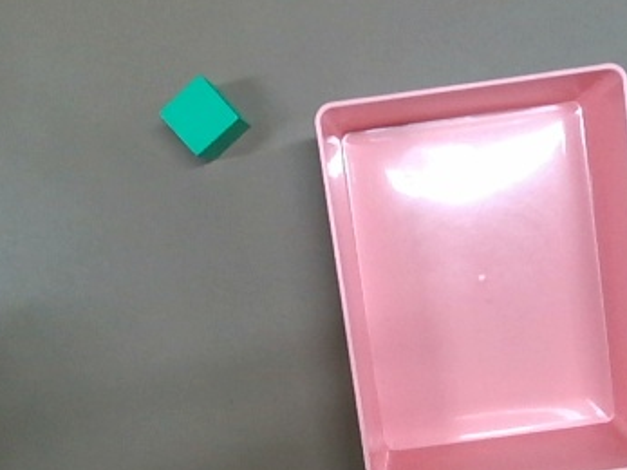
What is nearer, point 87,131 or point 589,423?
point 589,423

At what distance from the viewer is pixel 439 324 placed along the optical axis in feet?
2.097

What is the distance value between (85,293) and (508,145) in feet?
1.369

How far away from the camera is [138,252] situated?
0.677m

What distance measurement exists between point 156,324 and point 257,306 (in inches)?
3.86

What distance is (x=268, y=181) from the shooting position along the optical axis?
65.9 centimetres

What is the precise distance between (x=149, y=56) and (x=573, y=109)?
1.271ft

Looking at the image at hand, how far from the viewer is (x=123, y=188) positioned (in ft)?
2.221

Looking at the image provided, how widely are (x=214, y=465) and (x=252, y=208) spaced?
24.9 centimetres

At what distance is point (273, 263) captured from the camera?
660 millimetres

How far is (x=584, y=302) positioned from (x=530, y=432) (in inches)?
5.23

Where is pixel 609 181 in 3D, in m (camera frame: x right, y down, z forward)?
(0.254, -0.046, 0.581)

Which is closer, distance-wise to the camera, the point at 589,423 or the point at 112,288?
the point at 589,423

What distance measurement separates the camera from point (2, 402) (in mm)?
698

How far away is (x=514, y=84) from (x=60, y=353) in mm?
482

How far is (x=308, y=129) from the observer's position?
2.141 feet

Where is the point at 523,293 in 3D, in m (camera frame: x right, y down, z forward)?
(0.194, 0.054, 0.628)

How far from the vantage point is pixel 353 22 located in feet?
2.115

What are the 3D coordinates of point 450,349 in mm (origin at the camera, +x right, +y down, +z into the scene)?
(128, 107, 638)

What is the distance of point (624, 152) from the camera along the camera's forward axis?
545mm

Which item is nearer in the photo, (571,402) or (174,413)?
(571,402)
